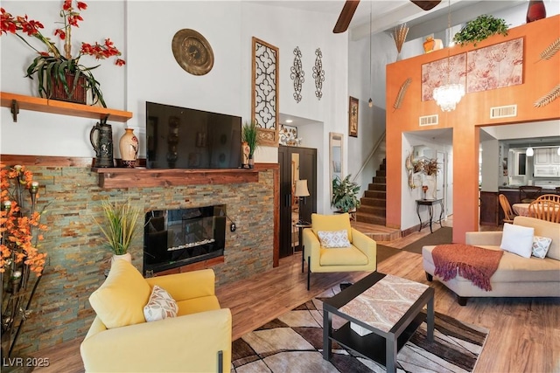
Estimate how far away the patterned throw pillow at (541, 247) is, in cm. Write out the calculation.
Edges: (543, 236), (539, 258)
Real size ≈ 25.2 cm
Size in the image = √((543 − 539)² + (258 − 236)²) = 22 px
Focal length ≈ 270 px
Depth = focal length × real size / size in the image = 270 × 25.2 / 22 = 309.3 cm
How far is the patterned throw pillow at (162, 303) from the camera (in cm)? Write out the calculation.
Edges: (156, 284), (156, 320)
Real size ≈ 23.0 cm
Size in the image = 320 − 284 = 36 px
Depth = focal length × real size / size in the image = 270 × 23.0 / 36 = 172.5 cm
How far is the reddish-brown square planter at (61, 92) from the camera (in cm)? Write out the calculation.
Edges: (49, 89), (86, 89)
Real size ≈ 30.2 cm
Size in the image = 86 − 49 = 37 px
Depth = focal length × real size / size in the image = 270 × 30.2 / 37 = 220.4 cm
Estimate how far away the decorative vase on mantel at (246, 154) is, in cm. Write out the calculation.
Edges: (245, 141), (247, 168)
Real size ≈ 34.5 cm
Size in the image = √((247 − 245)² + (168 − 141)²) = 27 px
Depth = focal length × real size / size in the image = 270 × 34.5 / 27 = 345.0 cm
